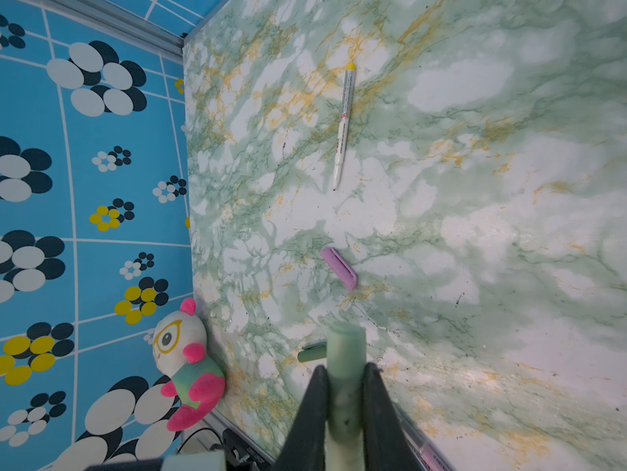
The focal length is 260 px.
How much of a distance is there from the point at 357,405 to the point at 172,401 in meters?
0.744

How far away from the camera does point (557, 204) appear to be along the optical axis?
0.556ft

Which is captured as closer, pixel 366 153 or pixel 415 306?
pixel 415 306

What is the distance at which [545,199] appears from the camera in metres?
0.174

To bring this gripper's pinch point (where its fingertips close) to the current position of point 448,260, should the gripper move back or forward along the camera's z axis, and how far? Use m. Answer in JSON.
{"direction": "forward", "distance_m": 0.130}

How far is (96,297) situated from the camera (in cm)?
56.3

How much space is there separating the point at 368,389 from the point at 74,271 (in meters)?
0.647

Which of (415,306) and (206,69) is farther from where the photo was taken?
(206,69)

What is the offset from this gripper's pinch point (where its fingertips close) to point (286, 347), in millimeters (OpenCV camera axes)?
(-46, 105, 298)

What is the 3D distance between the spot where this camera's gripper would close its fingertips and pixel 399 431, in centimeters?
3.5

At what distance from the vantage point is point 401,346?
26.4 centimetres

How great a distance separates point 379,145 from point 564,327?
21.1 centimetres

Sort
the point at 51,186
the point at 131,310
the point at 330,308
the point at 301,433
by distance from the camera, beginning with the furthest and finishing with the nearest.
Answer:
the point at 131,310
the point at 51,186
the point at 330,308
the point at 301,433

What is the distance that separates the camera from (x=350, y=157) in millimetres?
295

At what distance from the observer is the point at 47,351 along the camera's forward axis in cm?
52.2

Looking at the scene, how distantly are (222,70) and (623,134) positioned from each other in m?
0.531

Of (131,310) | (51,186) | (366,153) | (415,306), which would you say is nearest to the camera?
(415,306)

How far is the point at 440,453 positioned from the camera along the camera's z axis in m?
0.242

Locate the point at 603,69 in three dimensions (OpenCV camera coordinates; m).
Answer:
(0.191, -0.103, 0.149)

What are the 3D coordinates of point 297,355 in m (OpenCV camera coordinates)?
(-0.018, 0.150, 0.360)

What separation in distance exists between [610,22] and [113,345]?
0.810 m

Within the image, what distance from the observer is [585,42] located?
0.154 metres

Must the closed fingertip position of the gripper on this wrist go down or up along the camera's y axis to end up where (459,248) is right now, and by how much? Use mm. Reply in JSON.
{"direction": "up", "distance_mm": 38}

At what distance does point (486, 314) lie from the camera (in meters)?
0.206

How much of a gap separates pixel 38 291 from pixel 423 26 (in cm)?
69.1

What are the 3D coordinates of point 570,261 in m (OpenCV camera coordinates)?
(0.182, 0.018, 0.167)

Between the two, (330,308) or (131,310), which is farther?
(131,310)
